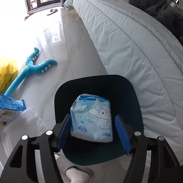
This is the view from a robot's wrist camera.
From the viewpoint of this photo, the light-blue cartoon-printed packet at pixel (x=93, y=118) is 4.1 in away.
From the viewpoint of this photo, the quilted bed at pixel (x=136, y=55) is 7.4 in away.
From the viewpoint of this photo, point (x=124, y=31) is 7.8 in away.
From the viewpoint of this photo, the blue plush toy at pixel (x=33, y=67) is 18.6 in away.
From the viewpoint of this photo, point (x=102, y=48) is 13.0 in away.
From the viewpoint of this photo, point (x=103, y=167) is 14.6 in away.
